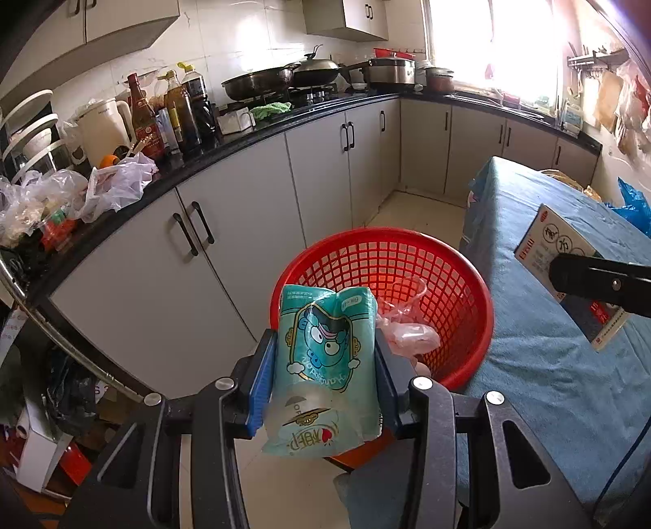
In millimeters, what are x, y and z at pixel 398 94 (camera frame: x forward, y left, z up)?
(1267, -484, 1136)

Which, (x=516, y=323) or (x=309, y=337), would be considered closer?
(x=309, y=337)

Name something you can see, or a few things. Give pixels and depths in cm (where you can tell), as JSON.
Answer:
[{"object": "teal snack pouch", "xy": [324, 362], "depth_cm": 10.1}, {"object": "red basket", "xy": [468, 285], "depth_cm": 22.4}, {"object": "blue-covered desk", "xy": [541, 366]}]

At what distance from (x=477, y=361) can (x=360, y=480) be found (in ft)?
0.51

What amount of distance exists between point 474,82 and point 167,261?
2.23 meters

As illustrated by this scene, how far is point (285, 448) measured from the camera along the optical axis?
0.08 m

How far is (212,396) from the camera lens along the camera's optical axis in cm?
6.9

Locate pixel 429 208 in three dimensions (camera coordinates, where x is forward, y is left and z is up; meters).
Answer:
(1.599, -0.740, 0.435)

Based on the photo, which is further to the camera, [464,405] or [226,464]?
[464,405]

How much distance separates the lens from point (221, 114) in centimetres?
78.7

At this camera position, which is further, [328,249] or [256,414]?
[328,249]

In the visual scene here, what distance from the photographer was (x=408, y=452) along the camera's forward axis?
0.16 m

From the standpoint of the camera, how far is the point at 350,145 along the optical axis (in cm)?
103.5

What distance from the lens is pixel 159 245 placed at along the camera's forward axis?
0.48m

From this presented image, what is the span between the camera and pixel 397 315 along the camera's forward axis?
257 mm

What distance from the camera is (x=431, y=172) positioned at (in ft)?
5.14

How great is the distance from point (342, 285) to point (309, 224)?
705mm

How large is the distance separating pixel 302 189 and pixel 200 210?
0.42 metres
